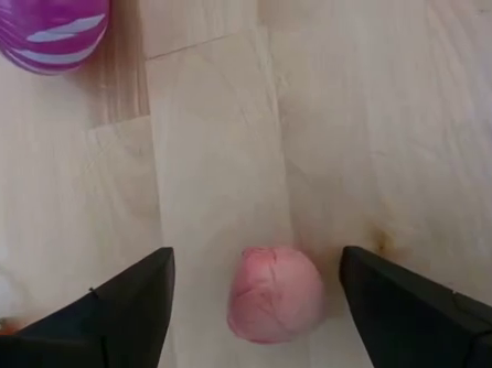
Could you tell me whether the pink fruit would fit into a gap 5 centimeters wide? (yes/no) Yes
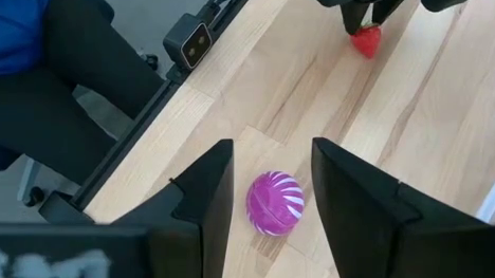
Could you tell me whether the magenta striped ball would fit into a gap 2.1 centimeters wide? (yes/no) No
